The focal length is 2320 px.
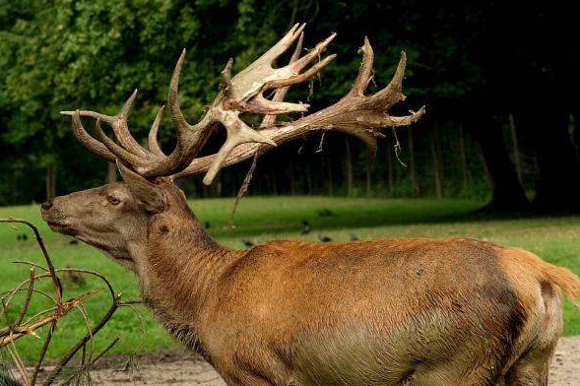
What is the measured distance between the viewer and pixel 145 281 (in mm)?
13105

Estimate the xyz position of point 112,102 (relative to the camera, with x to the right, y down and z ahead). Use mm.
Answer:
(-4051, -2059, 52990)

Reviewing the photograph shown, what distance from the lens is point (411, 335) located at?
11.0m

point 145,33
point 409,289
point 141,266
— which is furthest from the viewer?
point 145,33

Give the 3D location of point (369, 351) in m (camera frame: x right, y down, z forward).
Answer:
(0.39, 0.77, 11.24)

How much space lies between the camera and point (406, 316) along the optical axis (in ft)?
36.4

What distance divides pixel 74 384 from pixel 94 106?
1721 inches

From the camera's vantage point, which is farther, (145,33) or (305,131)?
(145,33)

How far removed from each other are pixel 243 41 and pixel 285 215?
2275 centimetres

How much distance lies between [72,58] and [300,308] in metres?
43.2

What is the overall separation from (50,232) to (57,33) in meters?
11.7

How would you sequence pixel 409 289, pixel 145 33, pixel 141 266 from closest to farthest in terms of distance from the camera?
pixel 409 289, pixel 141 266, pixel 145 33

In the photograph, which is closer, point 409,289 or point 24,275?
point 409,289

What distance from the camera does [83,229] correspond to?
43.8ft

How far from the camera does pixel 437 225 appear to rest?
49.7 m

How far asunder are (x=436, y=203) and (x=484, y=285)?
2703 inches

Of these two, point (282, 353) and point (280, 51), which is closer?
point (282, 353)

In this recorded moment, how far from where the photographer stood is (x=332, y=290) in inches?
458

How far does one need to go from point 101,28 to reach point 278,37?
181 inches

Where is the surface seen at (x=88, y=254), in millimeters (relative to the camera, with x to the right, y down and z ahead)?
(-3833, 1169, 44014)

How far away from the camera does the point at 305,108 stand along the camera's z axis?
1271 cm

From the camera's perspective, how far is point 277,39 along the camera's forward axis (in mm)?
48101

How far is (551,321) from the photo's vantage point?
11105mm
